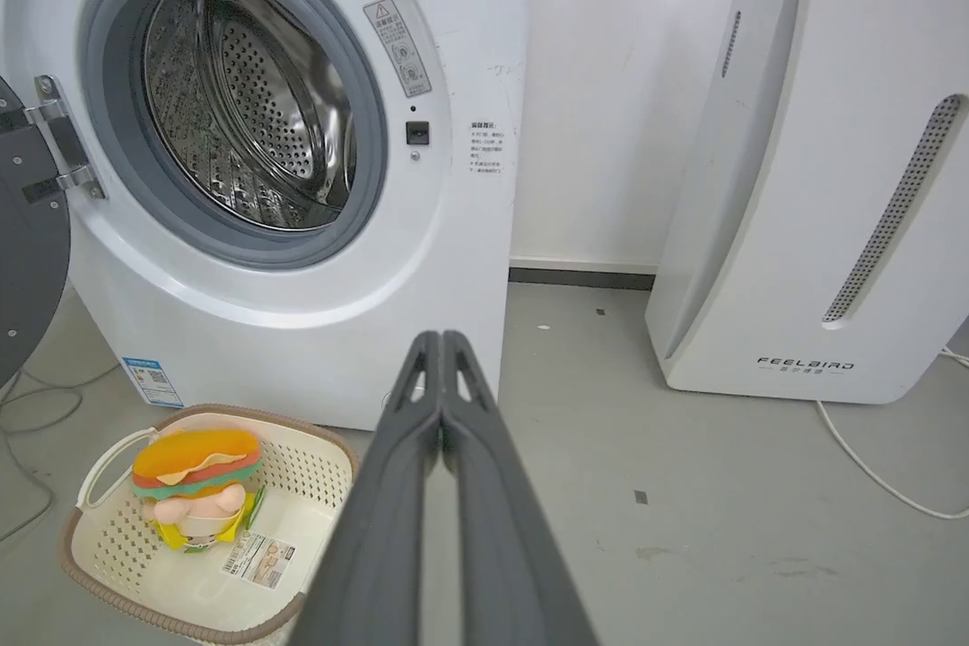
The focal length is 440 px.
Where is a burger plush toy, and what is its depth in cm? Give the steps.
Pixel: (193, 467)
Endpoints: (195, 430), (197, 550)
Size in pixels = sqrt((197 - 195)^2 + (550 - 430)^2) = 120 px
Real size ≈ 15.2 cm
Depth = focal length * real size / size in pixels = 440 * 15.2 / 120 = 55.7 cm
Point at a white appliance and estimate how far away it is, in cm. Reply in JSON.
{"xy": [834, 257], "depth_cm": 54.9}
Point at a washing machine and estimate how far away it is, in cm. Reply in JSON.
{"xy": [244, 149], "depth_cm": 79.4}
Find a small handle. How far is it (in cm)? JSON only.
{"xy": [136, 436], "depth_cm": 53.4}
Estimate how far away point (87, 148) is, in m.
0.499
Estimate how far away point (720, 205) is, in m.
0.592
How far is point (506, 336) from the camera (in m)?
0.917
